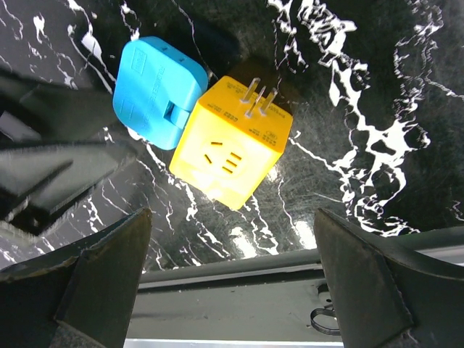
To line the blue block at (160, 83) up horizontally with the yellow cube socket in the image, which way should it slide, right or left?
Options: right | left
right
For the slowest grab of the blue block at (160, 83), should the gripper parked at the right or left edge of the picture be used?
Options: left | right
right
